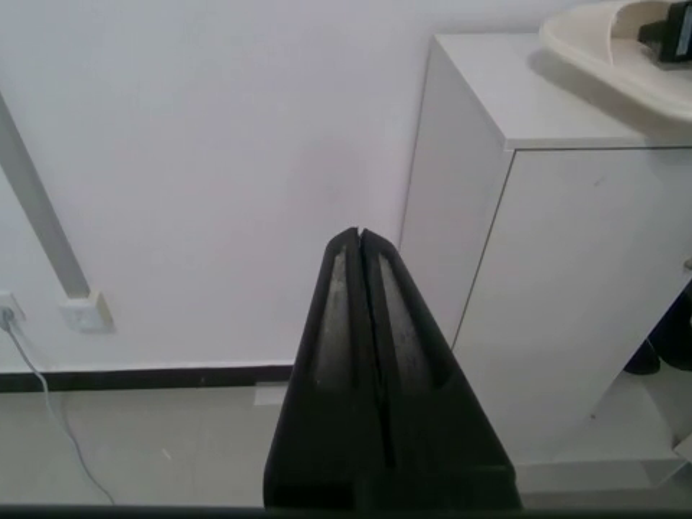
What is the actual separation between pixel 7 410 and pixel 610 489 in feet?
4.384

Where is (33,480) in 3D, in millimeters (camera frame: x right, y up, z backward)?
(-645, -458, -913)

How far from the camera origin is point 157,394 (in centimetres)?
106.4

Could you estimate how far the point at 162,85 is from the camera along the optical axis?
634mm

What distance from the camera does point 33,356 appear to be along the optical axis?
967 millimetres

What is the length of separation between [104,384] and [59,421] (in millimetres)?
120

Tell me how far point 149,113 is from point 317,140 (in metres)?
0.248

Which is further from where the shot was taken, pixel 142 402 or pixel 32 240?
pixel 142 402

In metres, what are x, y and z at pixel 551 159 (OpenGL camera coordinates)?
(0.181, 0.089, -0.424)

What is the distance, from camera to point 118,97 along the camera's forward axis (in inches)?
25.04

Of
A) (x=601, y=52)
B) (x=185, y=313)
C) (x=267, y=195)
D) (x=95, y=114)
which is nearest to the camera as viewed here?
(x=601, y=52)

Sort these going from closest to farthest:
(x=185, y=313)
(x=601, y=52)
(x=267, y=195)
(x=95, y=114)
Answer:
1. (x=601, y=52)
2. (x=95, y=114)
3. (x=267, y=195)
4. (x=185, y=313)

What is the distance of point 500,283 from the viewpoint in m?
0.531

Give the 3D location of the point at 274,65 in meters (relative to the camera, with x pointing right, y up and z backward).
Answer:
(-0.100, 0.266, -0.639)

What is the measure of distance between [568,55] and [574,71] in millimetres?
64

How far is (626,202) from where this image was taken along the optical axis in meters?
0.474

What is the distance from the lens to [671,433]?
92.0 cm

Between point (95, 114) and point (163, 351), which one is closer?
point (95, 114)

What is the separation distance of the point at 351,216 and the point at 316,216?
6.0 centimetres

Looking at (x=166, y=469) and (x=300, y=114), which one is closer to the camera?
(x=300, y=114)

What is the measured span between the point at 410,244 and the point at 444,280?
0.582ft

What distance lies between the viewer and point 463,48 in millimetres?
583

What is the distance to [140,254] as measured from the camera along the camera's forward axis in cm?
82.0
